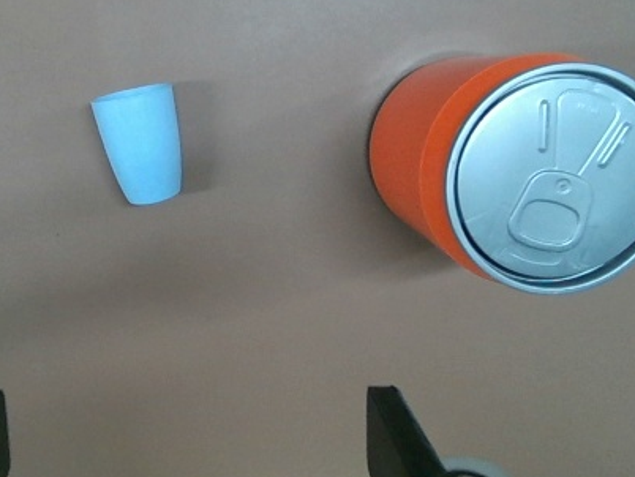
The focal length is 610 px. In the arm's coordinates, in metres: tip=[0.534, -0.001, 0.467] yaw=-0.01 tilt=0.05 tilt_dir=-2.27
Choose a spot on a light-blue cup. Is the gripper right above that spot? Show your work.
Light-blue cup: pixel (138, 120)
Spot straight below the gripper: (227, 162)
Offset right in the picture ≈ -0.079 m
Offset up in the picture ≈ 0.048 m
Picture right, in the arm's axes = (cos(yaw), sin(yaw)) = (cos(-0.01), sin(-0.01)) = (1.000, -0.010)
Picture up, in the arm's axes = (-sin(yaw), cos(yaw)) = (0.010, 1.000)
Move = offset right × picture right + offset up × picture up = -0.079 × (1.000, -0.010) + 0.048 × (0.010, 1.000) = (-0.079, 0.049) m
New position = tip + move = (0.534, -0.001) + (-0.079, 0.049) = (0.455, 0.048) m
Distance to move = √((-0.079)² + 0.049²) = 0.093 m
Lined up (within 0.02 m)? 0.093 ≥ 0.02, so no
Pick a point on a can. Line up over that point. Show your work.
Can: pixel (531, 163)
Spot straight below the gripper: (227, 162)
Offset right in the picture ≈ 0.224 m
Offset up in the picture ≈ 0.022 m
Picture right, in the arm's axes = (cos(yaw), sin(yaw)) = (cos(-0.01), sin(-0.01)) = (1.000, -0.010)
Picture up, in the arm's axes = (-sin(yaw), cos(yaw)) = (0.010, 1.000)
Move = offset right × picture right + offset up × picture up = 0.224 × (1.000, -0.010) + 0.022 × (0.010, 1.000) = (0.224, 0.020) m
New position = tip + move = (0.534, -0.001) + (0.224, 0.020) = (0.758, 0.019) m
Distance to move = √(0.224² + 0.020²) = 0.225 m
Lined up to begin with (within 0.02 m)? 0.225 ≥ 0.02, so no
